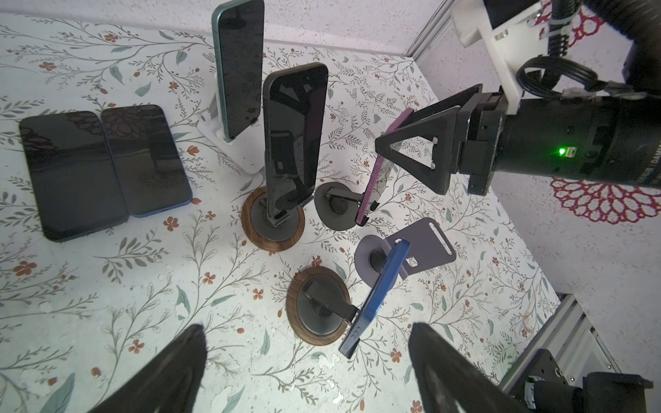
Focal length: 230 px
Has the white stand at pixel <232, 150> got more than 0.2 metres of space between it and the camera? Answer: yes
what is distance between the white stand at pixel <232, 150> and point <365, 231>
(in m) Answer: Looks like 0.246 metres.
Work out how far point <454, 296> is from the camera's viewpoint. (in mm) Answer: Looks like 416 millimetres.
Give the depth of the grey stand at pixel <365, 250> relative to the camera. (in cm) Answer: I'd say 38.0 centimetres.
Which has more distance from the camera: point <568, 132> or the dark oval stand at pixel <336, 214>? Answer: The dark oval stand at pixel <336, 214>, by depth.
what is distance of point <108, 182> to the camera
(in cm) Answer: Its depth is about 27.4 centimetres.
